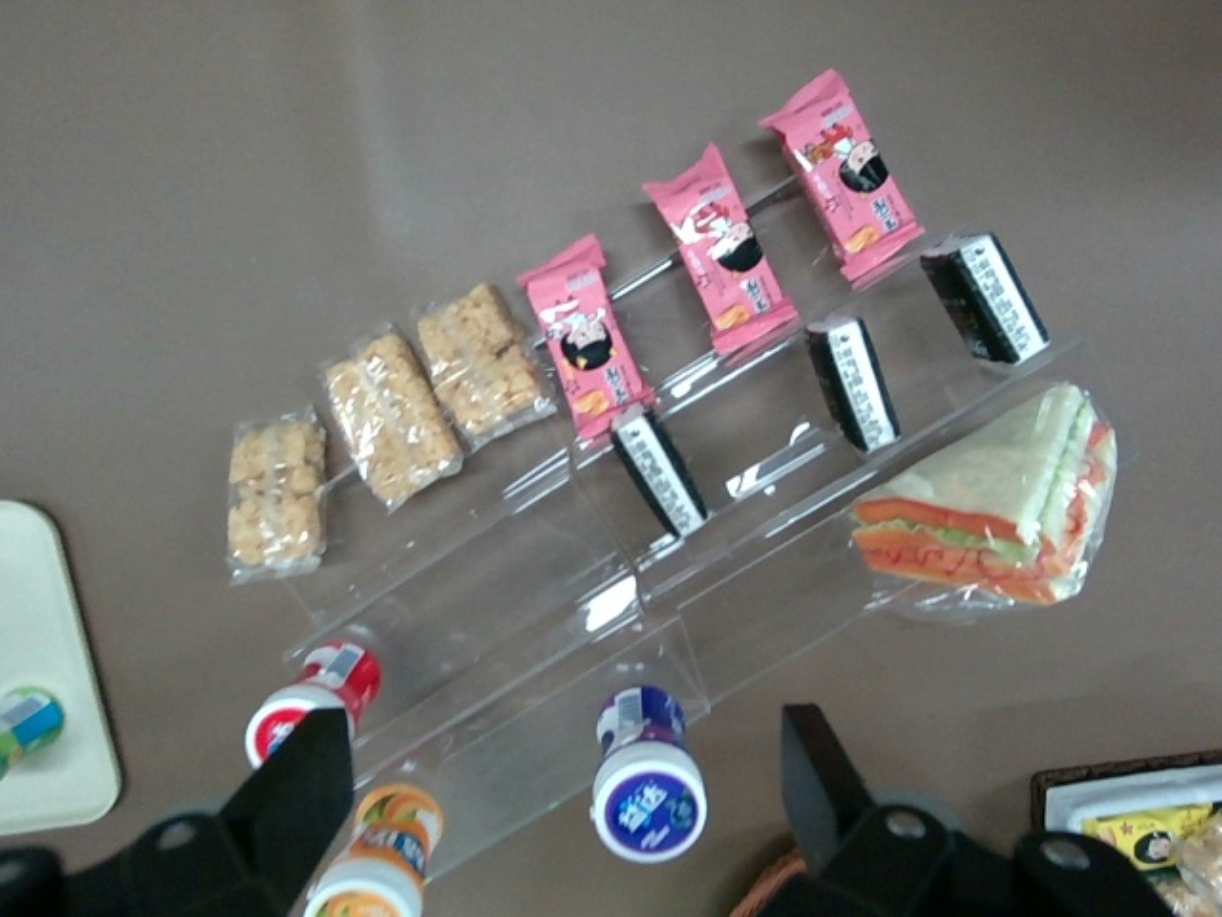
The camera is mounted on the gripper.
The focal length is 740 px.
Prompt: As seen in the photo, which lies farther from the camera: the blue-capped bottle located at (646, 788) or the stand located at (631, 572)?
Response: The stand.

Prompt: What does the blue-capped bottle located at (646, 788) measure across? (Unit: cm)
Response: 5.3 cm.

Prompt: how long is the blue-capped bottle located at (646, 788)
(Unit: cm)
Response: 9.4 cm.

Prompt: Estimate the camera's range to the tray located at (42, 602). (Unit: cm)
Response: 56.6 cm.

